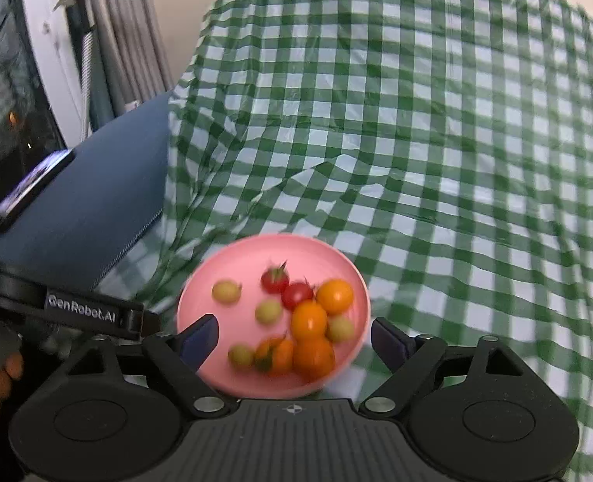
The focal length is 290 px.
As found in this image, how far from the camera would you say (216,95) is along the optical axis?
482 mm

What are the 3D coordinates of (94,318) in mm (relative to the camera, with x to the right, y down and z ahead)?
(-107, 40, 123)

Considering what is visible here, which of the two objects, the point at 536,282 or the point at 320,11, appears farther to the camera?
the point at 320,11

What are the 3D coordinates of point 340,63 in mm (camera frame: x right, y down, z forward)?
(85, -341, 479)

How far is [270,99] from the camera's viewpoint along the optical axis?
1.708 feet

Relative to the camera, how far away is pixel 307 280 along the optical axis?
32.7cm

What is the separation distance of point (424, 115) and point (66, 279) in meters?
0.59

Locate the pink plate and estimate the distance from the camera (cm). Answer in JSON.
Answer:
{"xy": [240, 264], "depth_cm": 34.6}

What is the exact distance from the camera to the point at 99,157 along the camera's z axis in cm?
32.1

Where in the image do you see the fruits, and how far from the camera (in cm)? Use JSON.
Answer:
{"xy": [310, 321], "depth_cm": 26.1}

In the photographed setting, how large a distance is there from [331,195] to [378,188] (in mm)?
76

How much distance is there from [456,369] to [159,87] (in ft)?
3.64

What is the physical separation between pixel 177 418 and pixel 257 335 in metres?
0.24

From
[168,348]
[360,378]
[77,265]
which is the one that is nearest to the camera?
[168,348]

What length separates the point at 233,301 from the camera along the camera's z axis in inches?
12.12

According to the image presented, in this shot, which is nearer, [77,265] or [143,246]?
[77,265]

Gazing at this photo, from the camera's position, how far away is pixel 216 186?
46.7 centimetres

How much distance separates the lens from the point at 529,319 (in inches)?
9.95

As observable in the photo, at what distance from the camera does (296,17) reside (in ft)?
1.55
